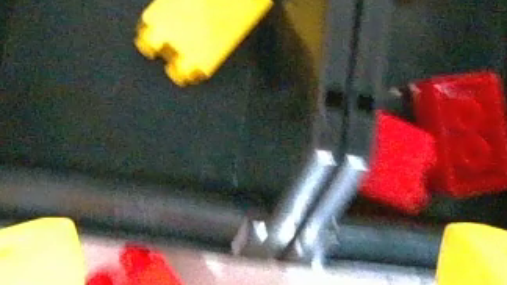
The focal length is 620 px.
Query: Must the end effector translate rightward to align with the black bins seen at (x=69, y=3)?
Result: no
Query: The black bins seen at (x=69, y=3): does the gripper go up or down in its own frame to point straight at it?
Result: down
